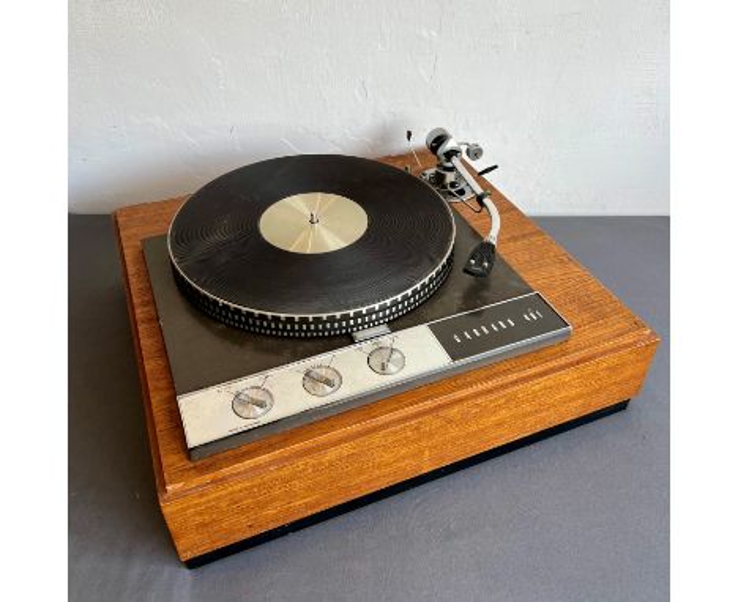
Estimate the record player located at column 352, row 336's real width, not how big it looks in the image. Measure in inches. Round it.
18 in or so.
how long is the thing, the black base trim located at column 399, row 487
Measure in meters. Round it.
It's about 0.45 m long.
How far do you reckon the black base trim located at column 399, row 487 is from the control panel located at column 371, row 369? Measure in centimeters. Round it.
Around 14 cm.
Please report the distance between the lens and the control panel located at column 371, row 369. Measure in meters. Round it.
0.97 m or so.
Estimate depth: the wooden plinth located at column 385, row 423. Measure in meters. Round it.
0.96 m or so.
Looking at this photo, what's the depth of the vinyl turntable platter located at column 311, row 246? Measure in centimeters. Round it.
About 104 cm.
